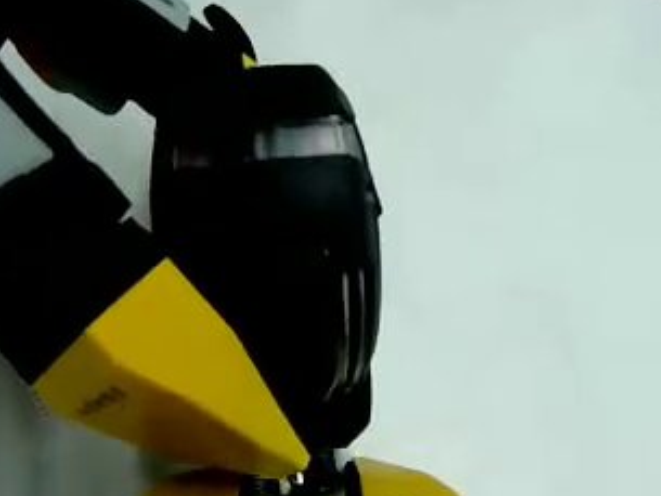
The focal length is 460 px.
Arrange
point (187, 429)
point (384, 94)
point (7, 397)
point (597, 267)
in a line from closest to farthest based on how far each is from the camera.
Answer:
point (187, 429)
point (7, 397)
point (597, 267)
point (384, 94)

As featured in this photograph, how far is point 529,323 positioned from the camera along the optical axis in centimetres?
15.9

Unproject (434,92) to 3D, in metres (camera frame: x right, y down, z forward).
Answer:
(0.057, -0.084, 0.234)

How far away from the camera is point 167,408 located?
0.06m

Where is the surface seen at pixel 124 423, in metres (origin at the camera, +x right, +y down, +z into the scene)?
(-0.031, 0.027, 0.061)

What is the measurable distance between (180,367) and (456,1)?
1.141 feet

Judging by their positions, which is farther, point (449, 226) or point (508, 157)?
point (508, 157)

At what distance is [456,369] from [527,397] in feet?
0.09

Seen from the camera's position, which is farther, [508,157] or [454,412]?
[508,157]

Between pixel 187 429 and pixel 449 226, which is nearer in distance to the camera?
pixel 187 429

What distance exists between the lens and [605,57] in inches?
11.55

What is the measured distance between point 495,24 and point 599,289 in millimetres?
219

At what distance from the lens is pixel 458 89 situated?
0.24 m

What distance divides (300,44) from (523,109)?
5.30 inches

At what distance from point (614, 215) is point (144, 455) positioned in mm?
225

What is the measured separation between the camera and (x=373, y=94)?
0.23 metres

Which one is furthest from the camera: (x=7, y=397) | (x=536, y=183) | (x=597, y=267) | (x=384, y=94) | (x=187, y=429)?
(x=384, y=94)

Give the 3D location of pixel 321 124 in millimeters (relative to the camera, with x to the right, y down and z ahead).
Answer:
(-1, -23, 84)

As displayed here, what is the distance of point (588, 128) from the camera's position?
0.762 ft

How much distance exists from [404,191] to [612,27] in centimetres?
33.4

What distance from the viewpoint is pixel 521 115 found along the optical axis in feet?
0.76

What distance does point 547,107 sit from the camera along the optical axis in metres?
0.24

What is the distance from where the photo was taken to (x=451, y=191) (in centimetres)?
19.2
